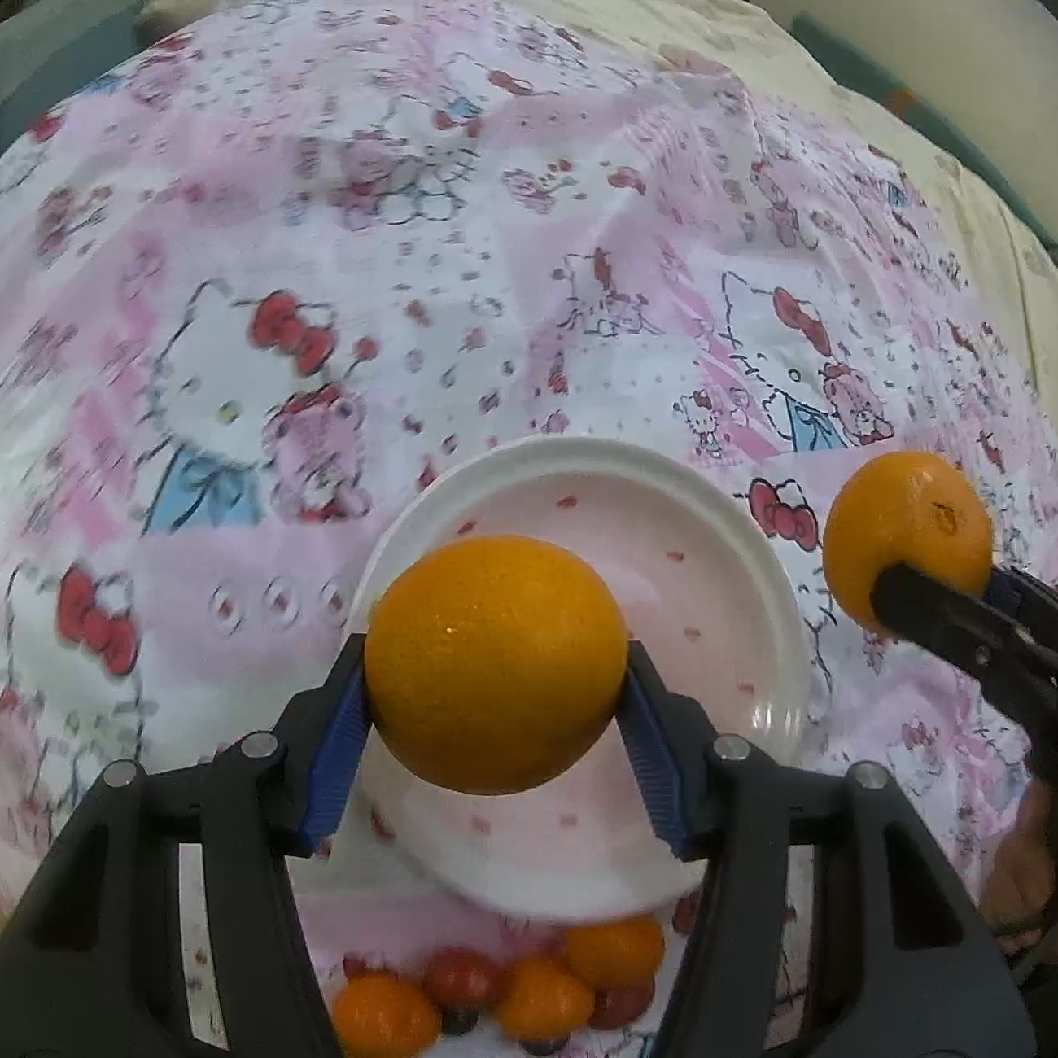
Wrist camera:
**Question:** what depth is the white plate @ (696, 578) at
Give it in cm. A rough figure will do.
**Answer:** Its depth is about 22 cm.

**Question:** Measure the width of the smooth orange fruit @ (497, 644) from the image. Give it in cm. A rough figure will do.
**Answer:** Looks like 6 cm.

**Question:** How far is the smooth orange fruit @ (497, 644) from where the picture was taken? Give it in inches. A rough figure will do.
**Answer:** 4 in or so.

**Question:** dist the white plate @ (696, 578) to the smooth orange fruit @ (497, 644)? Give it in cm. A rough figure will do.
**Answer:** 16 cm or so.

